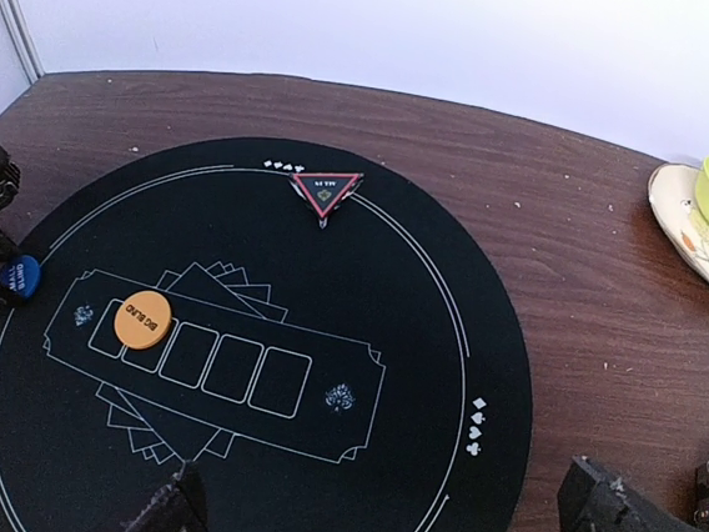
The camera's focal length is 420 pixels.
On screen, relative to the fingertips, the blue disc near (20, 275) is higher.
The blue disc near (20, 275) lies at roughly 28.4 centimetres from the camera.
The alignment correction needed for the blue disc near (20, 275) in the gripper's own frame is 32.5 centimetres to the left and 3.4 centimetres down.
